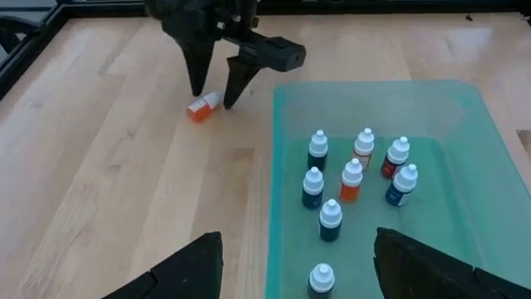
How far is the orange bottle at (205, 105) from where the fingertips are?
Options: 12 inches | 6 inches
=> 12 inches
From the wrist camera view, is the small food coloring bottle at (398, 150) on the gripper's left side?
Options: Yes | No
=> No
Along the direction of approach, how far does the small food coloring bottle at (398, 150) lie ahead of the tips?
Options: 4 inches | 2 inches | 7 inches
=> 7 inches
